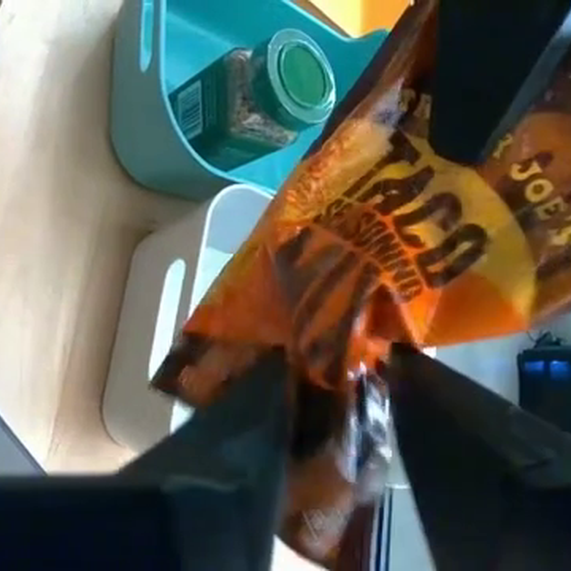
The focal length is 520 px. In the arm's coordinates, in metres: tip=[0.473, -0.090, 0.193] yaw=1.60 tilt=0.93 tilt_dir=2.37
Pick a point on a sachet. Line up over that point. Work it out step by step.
Sachet: at (443, 262)
Spot straight below the gripper: (332, 372)
Offset right in the image: about 0.011 m
Offset up in the image: about 0.022 m
Image right, in the arm's axes = (cos(yaw), sin(yaw)) = (cos(1.60), sin(1.60)) = (-0.029, 1.000)
Image up, in the arm's axes = (-sin(yaw), cos(yaw)) = (-1.000, -0.029)
Move = offset right * image right + offset up * image up = 0.011 * (-0.029, 1.000) + 0.022 * (-1.000, -0.029) = (-0.022, 0.010) m
Target = tip + move = (0.473, -0.090) + (-0.022, 0.010) = (0.451, -0.080) m
Length of the move = sqrt((-0.022)^2 + 0.010^2) = 0.024 m
Lined up already (within 0.02 m)? 0.024 >= 0.02, so no
